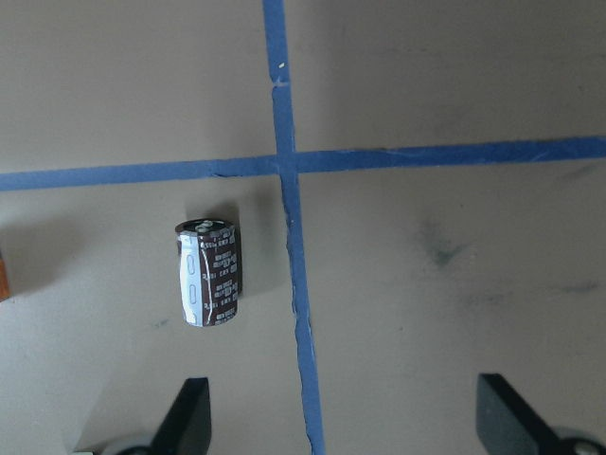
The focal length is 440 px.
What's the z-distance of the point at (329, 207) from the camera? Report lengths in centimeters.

23.3

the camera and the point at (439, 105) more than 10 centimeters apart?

yes

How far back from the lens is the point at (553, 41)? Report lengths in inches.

7.9

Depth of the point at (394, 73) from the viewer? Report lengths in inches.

8.3

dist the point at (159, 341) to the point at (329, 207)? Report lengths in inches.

5.3

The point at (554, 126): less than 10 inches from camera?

yes

